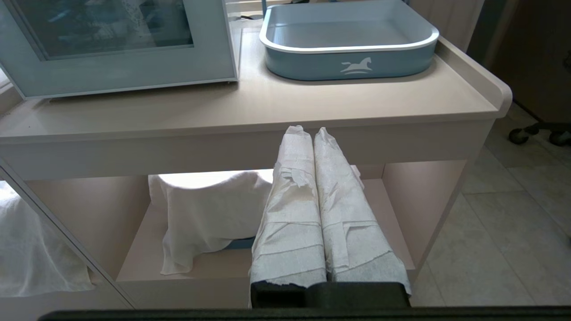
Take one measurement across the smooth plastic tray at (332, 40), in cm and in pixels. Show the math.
Real span ~ 32.0 cm
Endpoints: (262, 44), (438, 36)
Span in pixels = sqrt((438 - 262)**2 + (44 - 36)**2) = 176 px
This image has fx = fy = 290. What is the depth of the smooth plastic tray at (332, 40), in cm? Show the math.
Distance = focal length * real span / span in pixels = 290 * 32.0 / 176 = 52.7 cm
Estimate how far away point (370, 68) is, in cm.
51.9
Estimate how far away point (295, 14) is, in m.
0.758
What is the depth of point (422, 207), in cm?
71.7
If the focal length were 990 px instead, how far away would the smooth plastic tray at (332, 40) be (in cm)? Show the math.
Distance = focal length * real span / span in pixels = 990 * 32.0 / 176 = 180.0 cm
